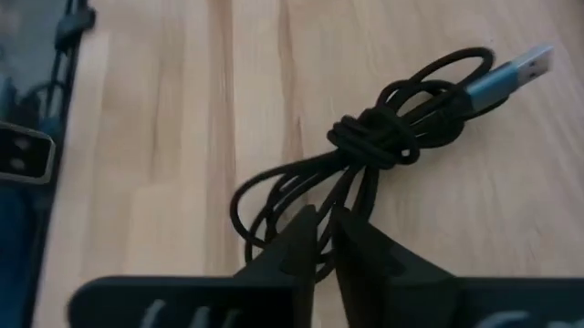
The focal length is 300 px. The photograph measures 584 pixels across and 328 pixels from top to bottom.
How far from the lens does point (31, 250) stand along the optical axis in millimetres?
248

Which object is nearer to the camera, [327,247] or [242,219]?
[327,247]

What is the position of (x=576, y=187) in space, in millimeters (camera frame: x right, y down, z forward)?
(119, 9, 122)

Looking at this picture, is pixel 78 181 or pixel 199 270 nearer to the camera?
pixel 199 270

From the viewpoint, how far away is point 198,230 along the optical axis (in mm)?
188

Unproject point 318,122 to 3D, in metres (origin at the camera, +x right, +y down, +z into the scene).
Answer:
(0.016, -0.025, 0.175)

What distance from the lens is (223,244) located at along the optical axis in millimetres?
179

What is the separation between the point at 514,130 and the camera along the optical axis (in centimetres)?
13.5

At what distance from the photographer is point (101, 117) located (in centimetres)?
25.5

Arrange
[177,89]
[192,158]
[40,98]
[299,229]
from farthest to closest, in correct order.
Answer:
[40,98]
[177,89]
[192,158]
[299,229]

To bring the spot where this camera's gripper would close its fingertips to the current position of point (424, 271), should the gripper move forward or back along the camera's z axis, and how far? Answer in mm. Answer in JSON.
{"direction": "back", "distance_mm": 50}

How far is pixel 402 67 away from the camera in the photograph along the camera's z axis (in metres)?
0.163

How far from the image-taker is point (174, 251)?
0.191 metres

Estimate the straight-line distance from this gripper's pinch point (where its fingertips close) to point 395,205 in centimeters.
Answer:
5.6

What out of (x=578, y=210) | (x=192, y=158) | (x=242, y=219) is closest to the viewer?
(x=578, y=210)

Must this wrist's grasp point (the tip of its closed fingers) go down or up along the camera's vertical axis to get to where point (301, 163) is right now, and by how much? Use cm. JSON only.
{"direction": "up", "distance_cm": 1.9}

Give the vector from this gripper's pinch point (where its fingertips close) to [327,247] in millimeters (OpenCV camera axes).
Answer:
(7, 22, 35)

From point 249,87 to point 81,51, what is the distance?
0.216m

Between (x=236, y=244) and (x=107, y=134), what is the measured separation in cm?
16.0

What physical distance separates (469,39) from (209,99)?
0.165 meters

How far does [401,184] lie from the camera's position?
0.487 ft

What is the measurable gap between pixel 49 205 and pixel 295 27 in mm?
255

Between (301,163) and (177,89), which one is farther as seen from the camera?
(177,89)

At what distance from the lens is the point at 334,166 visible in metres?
0.138

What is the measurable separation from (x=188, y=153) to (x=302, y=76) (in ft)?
0.312

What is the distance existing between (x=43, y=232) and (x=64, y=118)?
10.5cm

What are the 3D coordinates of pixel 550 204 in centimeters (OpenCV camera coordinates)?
(11.0, 1.7, 12.3)
